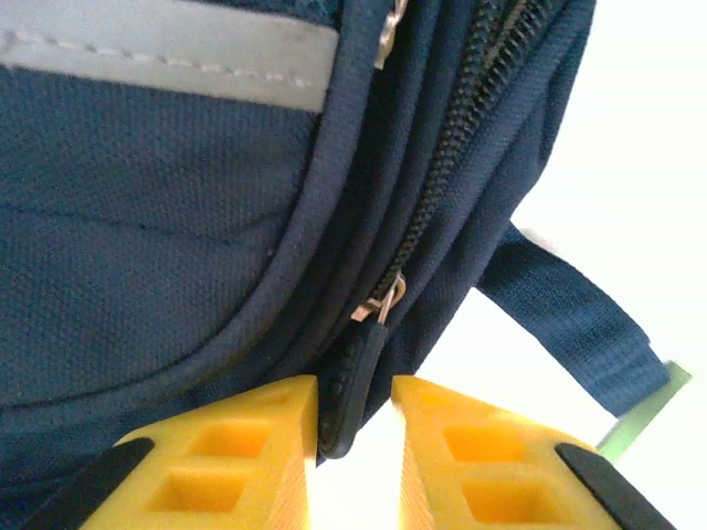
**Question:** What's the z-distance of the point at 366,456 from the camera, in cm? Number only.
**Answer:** 15.5

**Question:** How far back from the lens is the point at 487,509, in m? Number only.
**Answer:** 0.061

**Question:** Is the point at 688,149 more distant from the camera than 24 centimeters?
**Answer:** no

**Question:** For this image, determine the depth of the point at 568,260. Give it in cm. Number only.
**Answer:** 14.1

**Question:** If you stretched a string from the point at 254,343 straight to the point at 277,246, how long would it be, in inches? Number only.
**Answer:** 0.7

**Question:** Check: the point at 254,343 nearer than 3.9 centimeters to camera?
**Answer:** no

